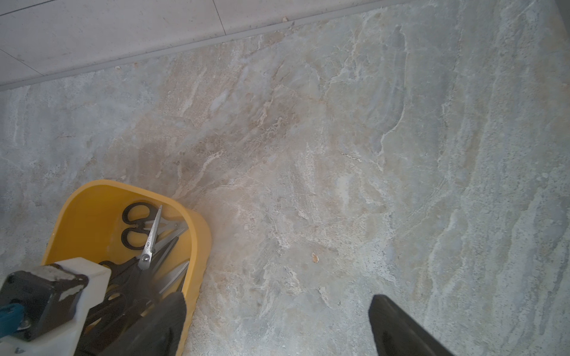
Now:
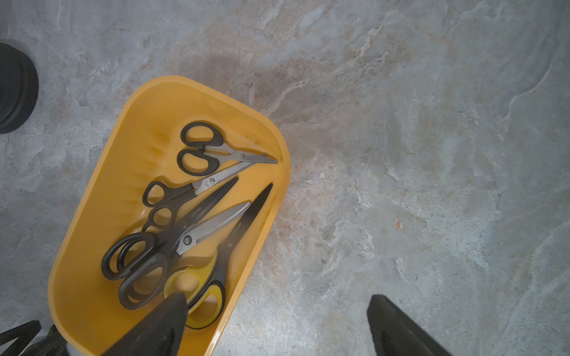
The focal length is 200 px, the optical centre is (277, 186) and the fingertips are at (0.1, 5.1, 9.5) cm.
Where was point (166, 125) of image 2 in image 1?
[106, 213]
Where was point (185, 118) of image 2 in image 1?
[124, 202]
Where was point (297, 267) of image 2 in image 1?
[237, 315]
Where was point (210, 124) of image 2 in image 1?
[146, 202]
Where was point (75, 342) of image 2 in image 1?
out of view
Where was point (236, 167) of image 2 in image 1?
[172, 235]
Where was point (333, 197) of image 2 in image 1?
[258, 244]
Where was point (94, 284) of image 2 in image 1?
out of view
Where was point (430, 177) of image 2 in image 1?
[333, 212]
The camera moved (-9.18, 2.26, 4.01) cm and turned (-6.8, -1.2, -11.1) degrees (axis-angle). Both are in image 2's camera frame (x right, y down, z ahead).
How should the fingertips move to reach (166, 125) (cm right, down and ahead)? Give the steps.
Match in image 1: (106, 213)
Lens distortion: small
Corrected for the turn = (106, 213) rotated by (6.8, 1.2, 11.1) degrees = (113, 157)
Disparity in x = 113 − 166 = -53 px
Pixels from centre = 113 − 277 = -164 px
Depth = (focal length × move right − pixels from centre × move ahead) ÷ disparity = (200 × (-9.18) − (-164) × 4.01) ÷ (-53) = (-1836 − (-657.64)) ÷ (-53) = -1178.36 ÷ (-53) = 22.2 cm
Right of the camera ≈ -12.3 cm
Down from the camera ≈ -6.3 cm
Offset = (right, down, depth) − fingertips = (-12.3, -6.3, 22.2) − (0.1, 5.1, 9.5) = (-12.4, -11.4, 12.7) cm
Between the fingers? no
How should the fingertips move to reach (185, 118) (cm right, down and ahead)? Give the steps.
Match in image 1: (124, 202)
Lens distortion: small
Corrected for the turn = (124, 202) rotated by (6.8, 1.2, 11.1) degrees = (132, 149)
Disparity in x = 132 − 185 = -53 px
Pixels from centre = 132 − 277 = -145 px
Depth = (focal length × move right − pixels from centre × move ahead) ÷ disparity = (200 × (-9.18) − (-145) × 4.01) ÷ (-53) = (-1836 − (-581.45)) ÷ (-53) = -1254.55 ÷ (-53) = 23.7 cm
Right of the camera ≈ -10.9 cm
Down from the camera ≈ -7.5 cm
Offset = (right, down, depth) − fingertips = (-10.9, -7.5, 23.7) − (0.1, 5.1, 9.5) = (-11.0, -12.6, 14.2) cm
Between the fingers? no
